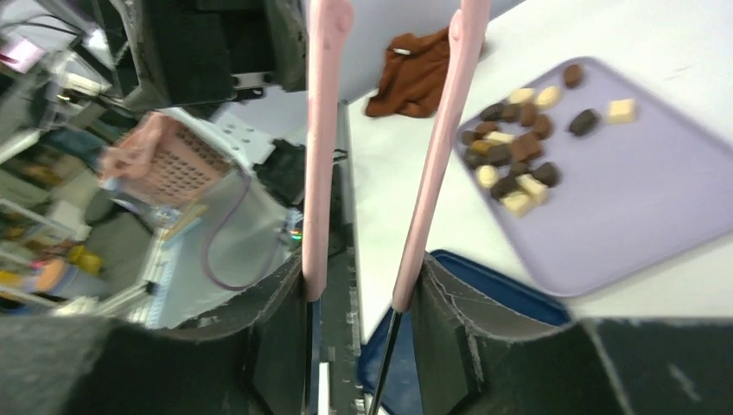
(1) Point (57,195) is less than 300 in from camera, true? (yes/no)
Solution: yes
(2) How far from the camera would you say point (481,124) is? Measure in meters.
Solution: 0.538 m, roughly.
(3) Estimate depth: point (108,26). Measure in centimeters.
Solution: Approximately 20.0 cm.
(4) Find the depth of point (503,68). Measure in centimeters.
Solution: Estimated at 60.3 cm.
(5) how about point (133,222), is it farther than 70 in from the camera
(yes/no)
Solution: yes
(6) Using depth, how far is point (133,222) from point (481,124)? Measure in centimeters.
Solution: Estimated: 371.8 cm.
